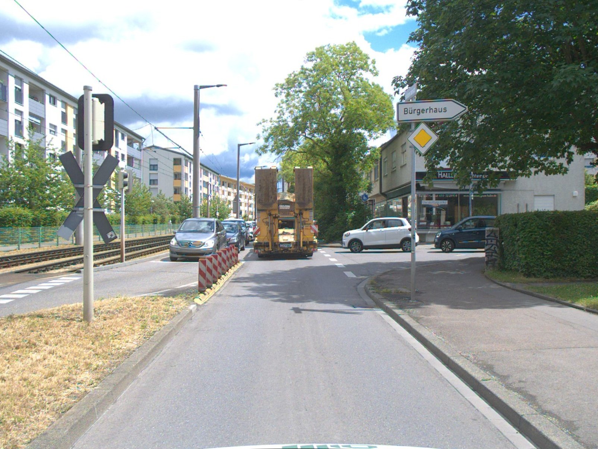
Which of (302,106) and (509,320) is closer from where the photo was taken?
(509,320)

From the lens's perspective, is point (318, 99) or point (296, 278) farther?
point (318, 99)

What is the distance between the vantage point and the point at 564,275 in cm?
1349

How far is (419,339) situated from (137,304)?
4551mm

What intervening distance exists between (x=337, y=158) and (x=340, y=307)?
30001mm

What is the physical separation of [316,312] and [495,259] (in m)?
6.92

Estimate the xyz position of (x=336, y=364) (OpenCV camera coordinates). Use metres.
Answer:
(0.41, 1.44, 6.54)

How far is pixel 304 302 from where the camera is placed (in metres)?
11.6

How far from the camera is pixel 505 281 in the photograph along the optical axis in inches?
526

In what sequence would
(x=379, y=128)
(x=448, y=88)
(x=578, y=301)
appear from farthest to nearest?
(x=379, y=128) → (x=448, y=88) → (x=578, y=301)

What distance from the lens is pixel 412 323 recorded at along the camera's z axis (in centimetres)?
881

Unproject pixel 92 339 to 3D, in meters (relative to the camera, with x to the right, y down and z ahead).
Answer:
(-2.39, 1.26, 7.00)

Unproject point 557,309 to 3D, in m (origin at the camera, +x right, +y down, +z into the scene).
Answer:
(4.05, 1.27, 9.46)

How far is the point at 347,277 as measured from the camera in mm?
16761

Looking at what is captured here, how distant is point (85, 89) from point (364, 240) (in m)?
20.7

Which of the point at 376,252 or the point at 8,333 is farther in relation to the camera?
the point at 376,252

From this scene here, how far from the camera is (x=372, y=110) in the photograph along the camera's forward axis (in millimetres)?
37142

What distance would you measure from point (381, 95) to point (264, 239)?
1644 cm

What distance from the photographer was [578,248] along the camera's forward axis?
13473mm

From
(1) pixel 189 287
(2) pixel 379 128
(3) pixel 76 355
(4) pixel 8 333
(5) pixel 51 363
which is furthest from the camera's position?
(2) pixel 379 128

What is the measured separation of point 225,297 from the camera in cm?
1202

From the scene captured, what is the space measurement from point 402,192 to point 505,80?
25493 mm

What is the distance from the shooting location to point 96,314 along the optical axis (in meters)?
8.60
